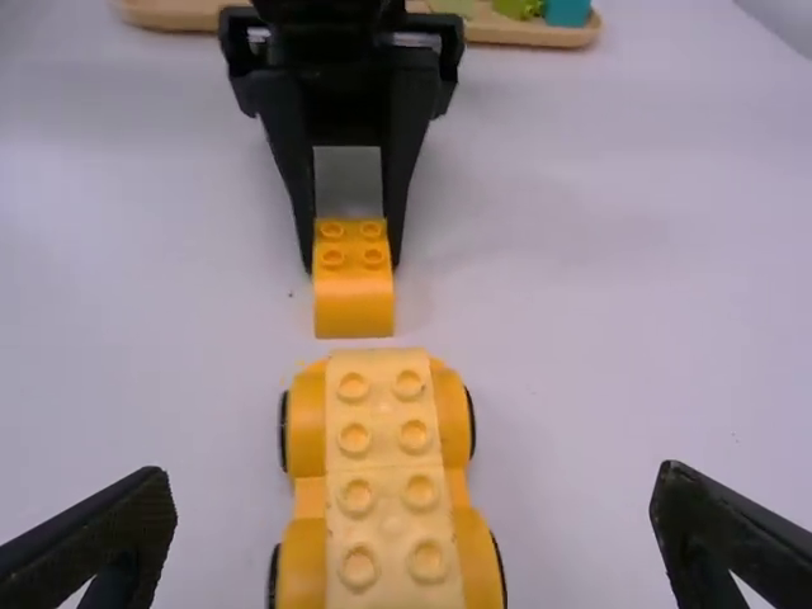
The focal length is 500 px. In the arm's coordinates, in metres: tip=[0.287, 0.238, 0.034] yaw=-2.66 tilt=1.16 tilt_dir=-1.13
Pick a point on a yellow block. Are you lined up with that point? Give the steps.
Yellow block: pixel (353, 284)
Going straight down, the gripper lands at: (399, 539)
Error right in the image ~ -0.018 m
Error up in the image ~ 0.100 m
Image right, in the arm's axes = (cos(yaw), sin(yaw)) = (cos(-2.66), sin(-2.66)) = (-0.886, -0.463)
Image up, in the arm's axes = (-sin(yaw), cos(yaw)) = (0.463, -0.886)
Move = error right * image right + error up * image up = -0.018 * (-0.886, -0.463) + 0.100 * (0.463, -0.886) = (0.062, -0.080) m
New position = tip + move = (0.287, 0.238) + (0.062, -0.080) = (0.349, 0.158) m
Length of the move = sqrt(0.062**2 + (-0.080)**2) = 0.101 m
Lined up (within 0.02 m)? 0.101 >= 0.02, so no
